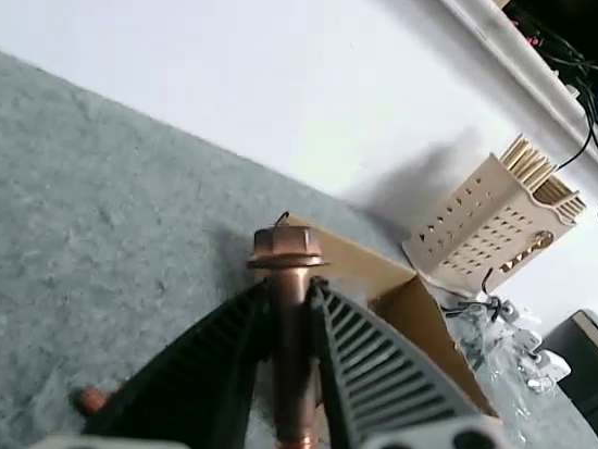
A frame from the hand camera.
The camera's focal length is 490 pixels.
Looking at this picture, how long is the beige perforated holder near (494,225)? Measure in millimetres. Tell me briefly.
Roughly 198 millimetres.
